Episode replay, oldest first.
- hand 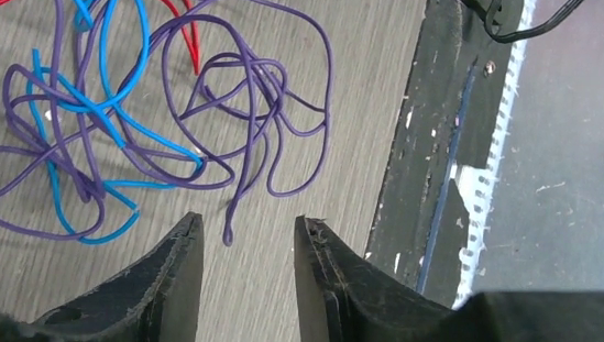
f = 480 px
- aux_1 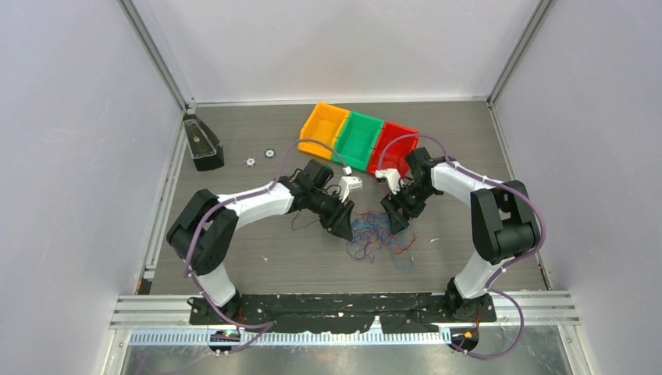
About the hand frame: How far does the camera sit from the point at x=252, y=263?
23.5 cm.

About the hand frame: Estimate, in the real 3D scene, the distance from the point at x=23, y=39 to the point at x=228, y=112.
8.8 cm.

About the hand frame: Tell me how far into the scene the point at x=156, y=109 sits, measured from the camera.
19.3 cm.

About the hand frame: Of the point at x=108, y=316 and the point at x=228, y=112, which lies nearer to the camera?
The point at x=108, y=316.

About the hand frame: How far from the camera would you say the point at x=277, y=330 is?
25.1 cm.

